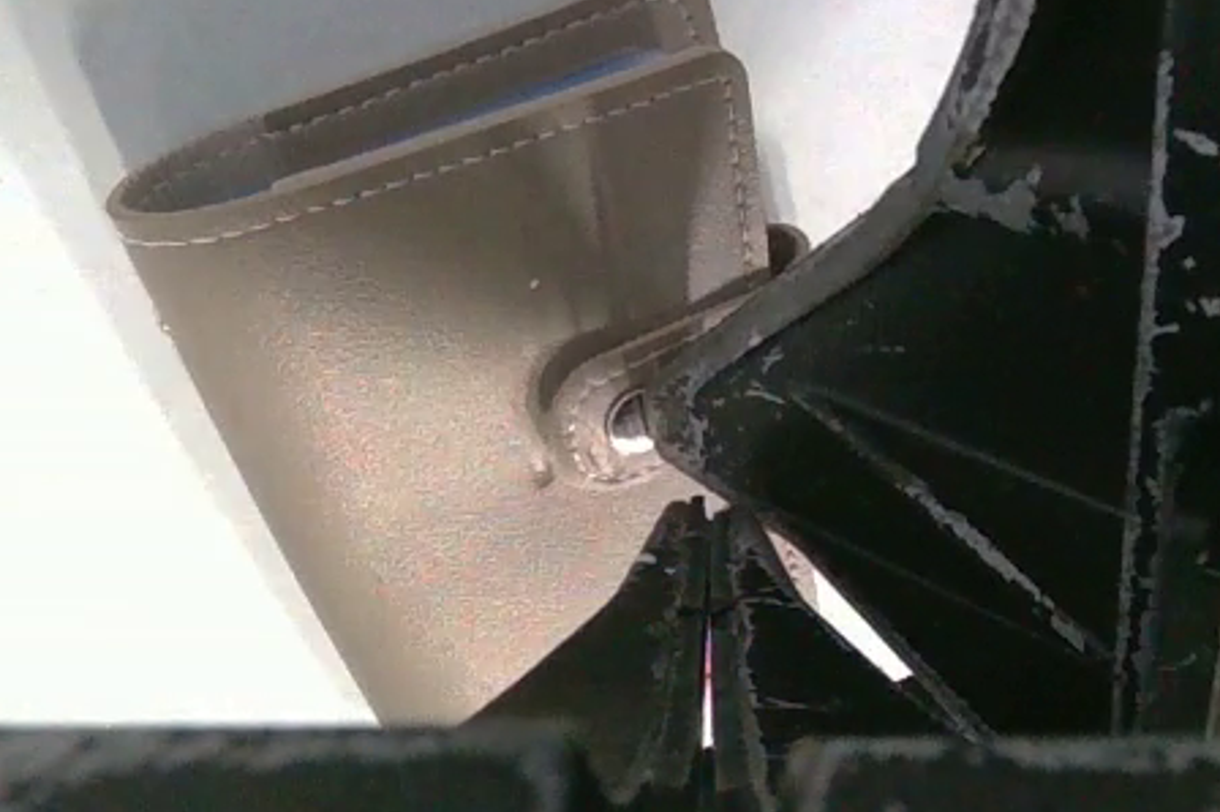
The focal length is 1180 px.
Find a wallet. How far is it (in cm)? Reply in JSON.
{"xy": [439, 249], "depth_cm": 13.6}
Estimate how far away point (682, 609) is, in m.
0.108
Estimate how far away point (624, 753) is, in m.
0.075
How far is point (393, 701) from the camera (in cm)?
17.5
